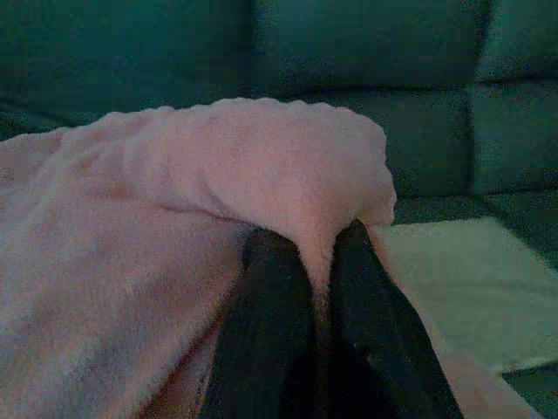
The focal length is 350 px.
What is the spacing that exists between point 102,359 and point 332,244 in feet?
0.17

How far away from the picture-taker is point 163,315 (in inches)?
3.03

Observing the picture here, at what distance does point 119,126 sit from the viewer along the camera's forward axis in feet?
0.50

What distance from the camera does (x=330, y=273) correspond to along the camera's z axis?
0.07m

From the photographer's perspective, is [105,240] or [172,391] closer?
[172,391]

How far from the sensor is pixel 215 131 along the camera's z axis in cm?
10.2

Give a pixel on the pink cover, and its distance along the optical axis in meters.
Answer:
(173, 191), 0.104 meters

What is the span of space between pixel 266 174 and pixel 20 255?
0.07 meters

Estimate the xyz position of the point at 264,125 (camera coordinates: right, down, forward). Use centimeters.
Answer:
(-0.4, -2.2, 9.4)

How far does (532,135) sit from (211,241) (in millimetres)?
971

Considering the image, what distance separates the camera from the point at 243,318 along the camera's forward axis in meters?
0.06

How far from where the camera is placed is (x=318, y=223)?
0.232ft

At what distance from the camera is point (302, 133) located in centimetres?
8.7

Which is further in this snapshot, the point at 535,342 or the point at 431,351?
the point at 535,342

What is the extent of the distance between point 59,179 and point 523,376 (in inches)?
19.18

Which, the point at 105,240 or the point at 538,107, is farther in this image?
the point at 538,107

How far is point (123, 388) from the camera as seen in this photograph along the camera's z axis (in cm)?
6.6

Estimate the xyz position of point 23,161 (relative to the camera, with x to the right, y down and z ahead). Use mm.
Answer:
(-110, -19, 149)
